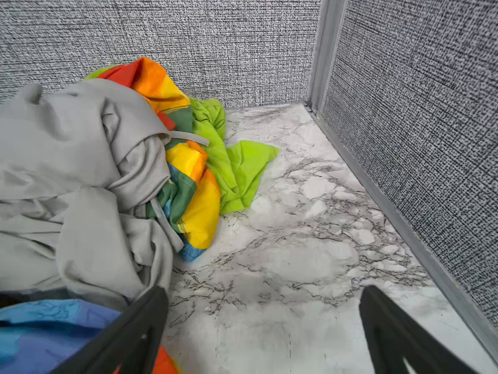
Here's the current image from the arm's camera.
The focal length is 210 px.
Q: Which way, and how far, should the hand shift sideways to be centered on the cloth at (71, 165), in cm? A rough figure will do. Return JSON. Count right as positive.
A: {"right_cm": -18}
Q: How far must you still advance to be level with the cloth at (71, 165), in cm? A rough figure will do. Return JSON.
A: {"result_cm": 12}
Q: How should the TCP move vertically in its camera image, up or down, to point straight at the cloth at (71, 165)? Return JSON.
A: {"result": "up"}
